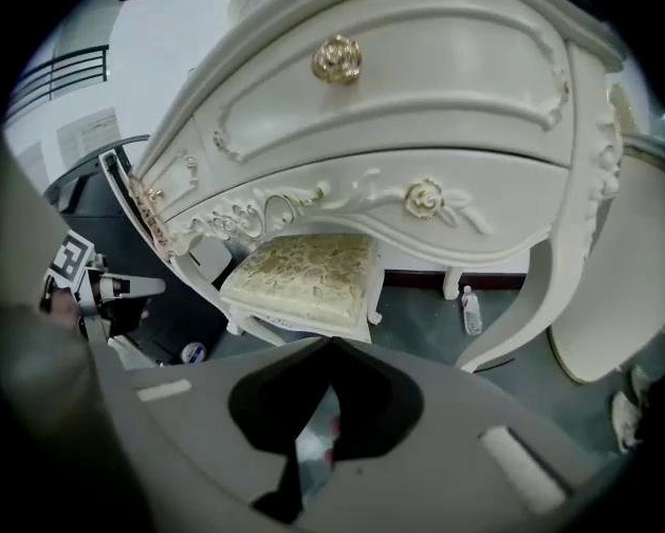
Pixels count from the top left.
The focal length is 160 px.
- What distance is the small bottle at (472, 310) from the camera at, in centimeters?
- The small bottle at (472, 310) sits about 52.3 centimeters away.
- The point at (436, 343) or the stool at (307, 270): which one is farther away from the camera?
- The point at (436, 343) sits farther back.
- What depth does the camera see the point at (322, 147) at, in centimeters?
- Depth: 10.9 centimeters.
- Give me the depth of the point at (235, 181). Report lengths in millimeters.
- Roughly 167 millimeters from the viewpoint.
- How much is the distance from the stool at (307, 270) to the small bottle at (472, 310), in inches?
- Roughly 26.7 inches in a straight line.
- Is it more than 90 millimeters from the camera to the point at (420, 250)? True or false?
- True
